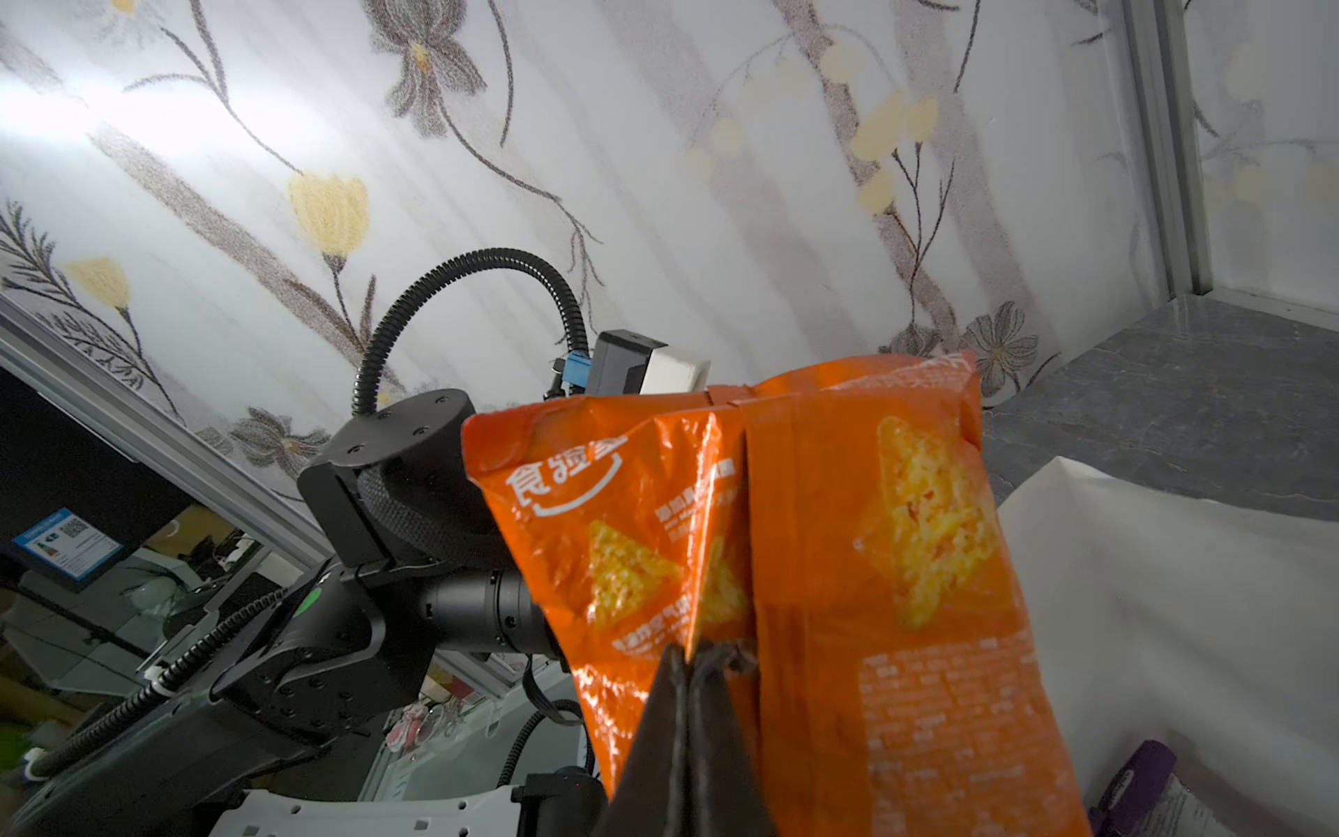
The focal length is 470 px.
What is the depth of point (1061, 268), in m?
0.543
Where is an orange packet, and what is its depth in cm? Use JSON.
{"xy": [909, 725], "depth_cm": 9.0}
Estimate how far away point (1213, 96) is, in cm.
43.1
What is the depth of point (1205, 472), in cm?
39.0
